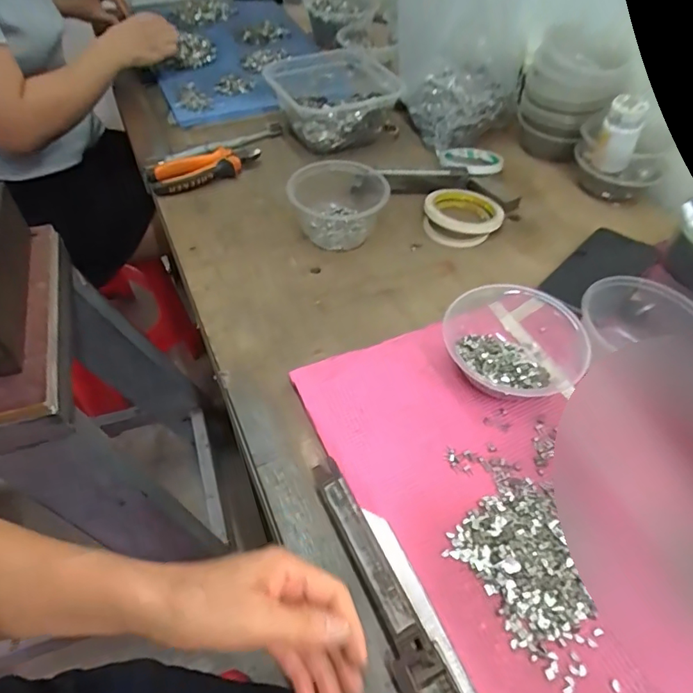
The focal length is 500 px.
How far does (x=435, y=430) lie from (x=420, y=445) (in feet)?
0.064

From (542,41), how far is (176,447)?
103.7 cm

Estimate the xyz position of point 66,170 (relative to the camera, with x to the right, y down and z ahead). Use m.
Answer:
(-0.466, -0.293, 0.838)

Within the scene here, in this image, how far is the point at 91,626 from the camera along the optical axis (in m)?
0.311

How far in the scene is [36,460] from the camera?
1.818 feet

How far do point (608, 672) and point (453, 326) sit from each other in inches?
11.42

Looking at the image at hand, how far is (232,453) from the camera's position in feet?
3.882

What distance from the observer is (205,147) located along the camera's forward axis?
0.700 metres

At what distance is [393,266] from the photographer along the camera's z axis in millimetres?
578

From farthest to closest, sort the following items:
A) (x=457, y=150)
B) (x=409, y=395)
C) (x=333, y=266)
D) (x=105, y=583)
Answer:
(x=457, y=150) → (x=333, y=266) → (x=409, y=395) → (x=105, y=583)

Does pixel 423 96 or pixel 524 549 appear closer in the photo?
pixel 524 549

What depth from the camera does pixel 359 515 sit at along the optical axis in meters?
0.372

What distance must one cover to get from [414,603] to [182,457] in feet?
3.045

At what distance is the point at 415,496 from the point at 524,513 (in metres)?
0.083

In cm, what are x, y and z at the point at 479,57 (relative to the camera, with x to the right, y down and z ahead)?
(19.0, -41.2, 72.1)

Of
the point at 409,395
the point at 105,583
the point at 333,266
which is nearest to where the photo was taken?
the point at 105,583

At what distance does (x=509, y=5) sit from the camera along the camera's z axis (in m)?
0.669

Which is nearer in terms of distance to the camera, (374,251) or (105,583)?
(105,583)

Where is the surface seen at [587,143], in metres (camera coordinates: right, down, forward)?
(0.317, -0.267, 0.663)

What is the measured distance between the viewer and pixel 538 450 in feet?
1.390

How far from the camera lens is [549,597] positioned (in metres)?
0.347

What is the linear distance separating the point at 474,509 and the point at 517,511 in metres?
0.032

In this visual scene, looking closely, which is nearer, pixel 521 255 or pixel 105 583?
pixel 105 583
